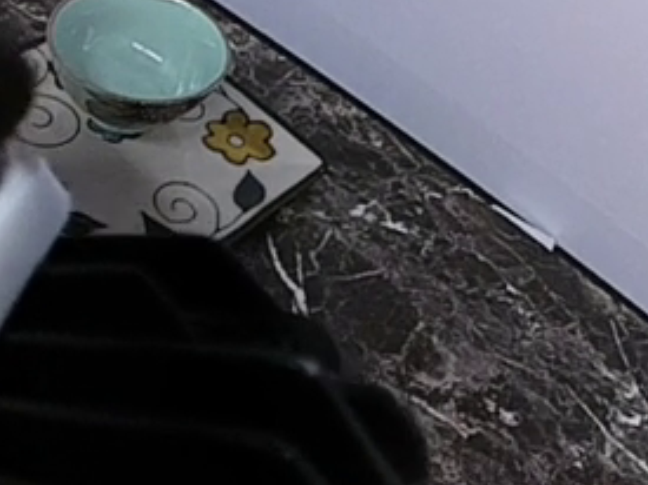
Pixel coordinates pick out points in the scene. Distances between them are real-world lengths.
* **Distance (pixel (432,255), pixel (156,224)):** 7.8 inches
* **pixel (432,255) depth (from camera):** 22.3 inches
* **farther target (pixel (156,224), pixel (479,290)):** pixel (479,290)
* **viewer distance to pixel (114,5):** 20.4 inches
